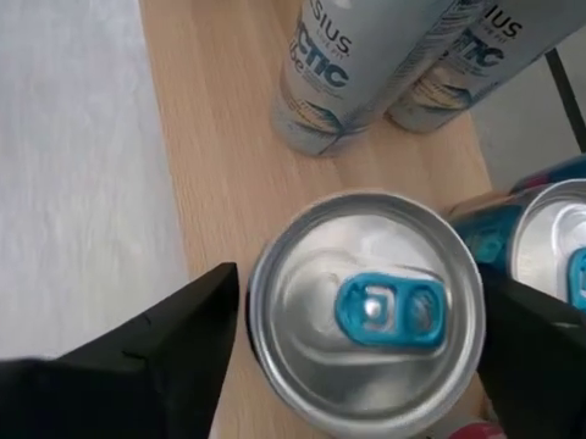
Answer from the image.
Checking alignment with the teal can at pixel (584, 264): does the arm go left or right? right
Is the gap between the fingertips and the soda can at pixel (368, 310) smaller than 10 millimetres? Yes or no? No
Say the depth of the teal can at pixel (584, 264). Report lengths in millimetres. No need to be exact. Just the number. 103
